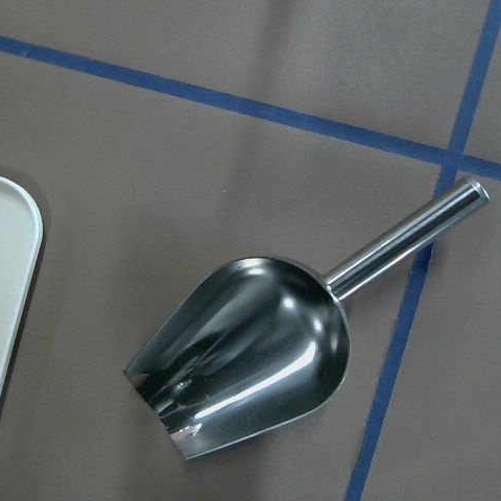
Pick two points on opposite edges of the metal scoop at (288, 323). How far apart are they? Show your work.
True size ≈ 23.0 cm
Opposite edges: (157, 417), (481, 186)
Size in the image = √((481 - 157)² + (417 - 186)²) = 398 px
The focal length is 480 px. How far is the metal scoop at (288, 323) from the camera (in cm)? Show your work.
Distance from the camera = focal length · true size / size in the image = 480 · 23.0 / 398 = 27.7 cm
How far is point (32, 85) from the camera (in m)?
0.32
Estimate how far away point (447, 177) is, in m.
0.30
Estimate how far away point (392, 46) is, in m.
0.30
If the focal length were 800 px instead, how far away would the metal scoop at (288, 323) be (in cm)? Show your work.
Distance from the camera = focal length · true size / size in the image = 800 · 23.0 / 398 = 46.2 cm
